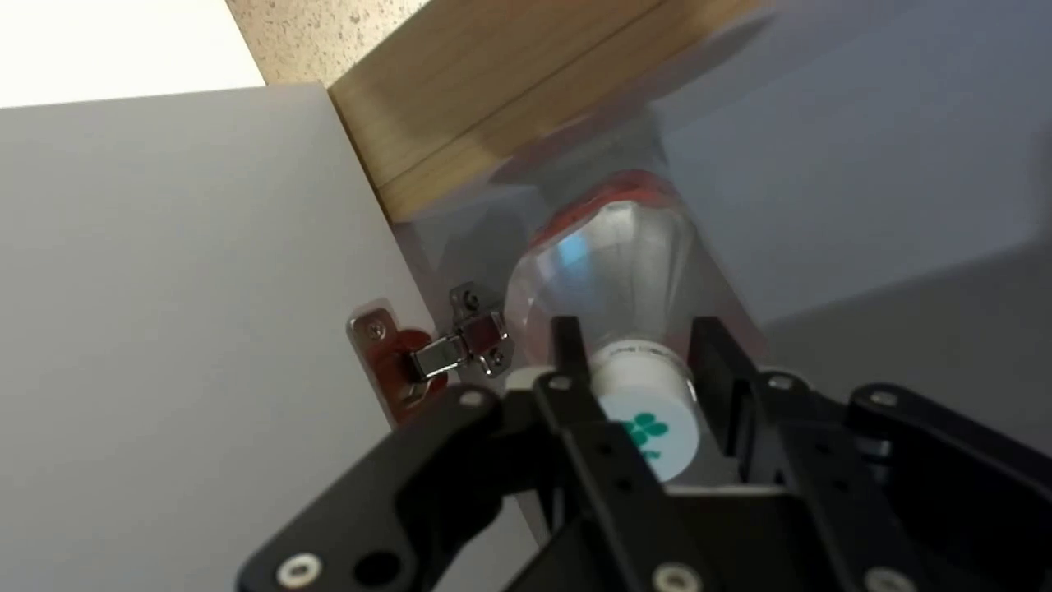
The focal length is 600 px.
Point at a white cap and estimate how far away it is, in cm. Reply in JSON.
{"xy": [641, 379], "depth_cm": 15.6}
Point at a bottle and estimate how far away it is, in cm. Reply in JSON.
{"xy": [615, 268], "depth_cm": 20.1}
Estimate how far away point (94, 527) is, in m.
0.16
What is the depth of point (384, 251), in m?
0.26
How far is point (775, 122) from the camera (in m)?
0.43
